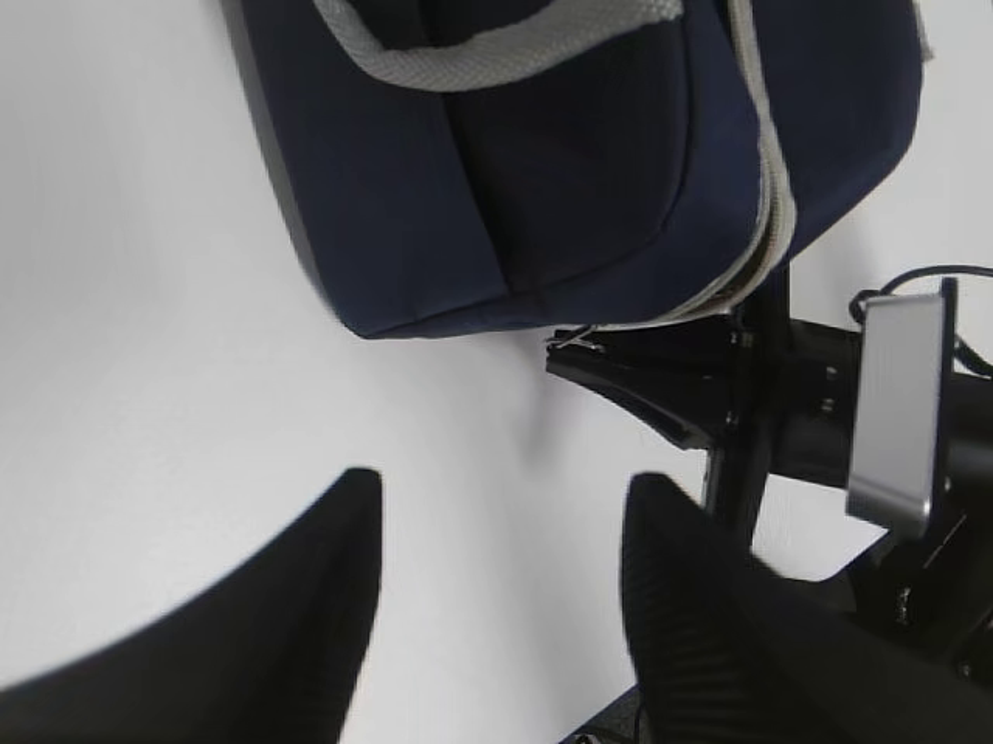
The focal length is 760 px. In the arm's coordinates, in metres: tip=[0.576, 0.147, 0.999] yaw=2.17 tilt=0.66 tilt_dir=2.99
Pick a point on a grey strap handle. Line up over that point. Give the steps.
Grey strap handle: pixel (505, 55)
Spot straight below the gripper: (253, 465)
Error right in the image ≈ 0.030 m
Error up in the image ≈ 0.114 m
Image right, in the arm's axes = (cos(yaw), sin(yaw)) = (cos(2.17), sin(2.17)) = (-0.564, 0.826)
Image up, in the arm's axes = (-sin(yaw), cos(yaw)) = (-0.826, -0.564)
Move = error right × image right + error up × image up = 0.030 × (-0.564, 0.826) + 0.114 × (-0.826, -0.564) = (-0.111, -0.040) m
Target = tip + move = (0.576, 0.147) + (-0.111, -0.040) = (0.465, 0.107) m
Distance to move = √((-0.111)² + (-0.040)²) = 0.118 m
Lined up before the move (within 0.02 m)? 0.118 ≥ 0.02, so no
